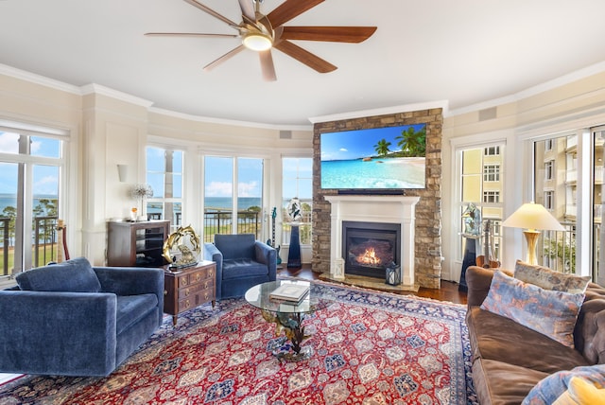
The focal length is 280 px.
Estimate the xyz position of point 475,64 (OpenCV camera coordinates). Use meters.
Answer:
(1.77, -1.41, 2.88)

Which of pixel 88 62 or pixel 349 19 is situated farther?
pixel 88 62

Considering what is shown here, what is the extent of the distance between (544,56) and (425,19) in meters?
1.52

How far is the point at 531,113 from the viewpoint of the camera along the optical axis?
3553 millimetres

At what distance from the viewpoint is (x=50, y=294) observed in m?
1.93

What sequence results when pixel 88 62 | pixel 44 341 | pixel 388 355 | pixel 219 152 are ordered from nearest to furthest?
1. pixel 44 341
2. pixel 388 355
3. pixel 88 62
4. pixel 219 152

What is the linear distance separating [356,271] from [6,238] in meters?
4.68

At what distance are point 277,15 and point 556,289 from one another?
2608mm

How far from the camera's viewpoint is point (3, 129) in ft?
10.4

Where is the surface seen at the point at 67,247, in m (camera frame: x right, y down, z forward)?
(-3.03, 0.58, 3.61)

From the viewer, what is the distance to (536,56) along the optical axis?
8.93 feet

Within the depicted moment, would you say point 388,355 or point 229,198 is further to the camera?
point 229,198

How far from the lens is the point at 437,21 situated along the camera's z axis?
2.17 m

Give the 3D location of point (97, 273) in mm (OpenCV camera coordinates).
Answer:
(-1928, 672, 2639)

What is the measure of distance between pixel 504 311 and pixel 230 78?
3497 mm

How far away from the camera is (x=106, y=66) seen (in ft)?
9.90

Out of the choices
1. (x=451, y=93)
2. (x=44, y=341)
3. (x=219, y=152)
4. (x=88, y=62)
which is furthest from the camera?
(x=219, y=152)

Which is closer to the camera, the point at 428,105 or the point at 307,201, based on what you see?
the point at 428,105

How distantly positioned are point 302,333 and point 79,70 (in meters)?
3.65

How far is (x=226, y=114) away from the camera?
15.8 feet

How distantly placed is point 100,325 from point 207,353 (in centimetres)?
86

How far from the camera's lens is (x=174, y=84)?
351 centimetres

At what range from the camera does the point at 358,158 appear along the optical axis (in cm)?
458
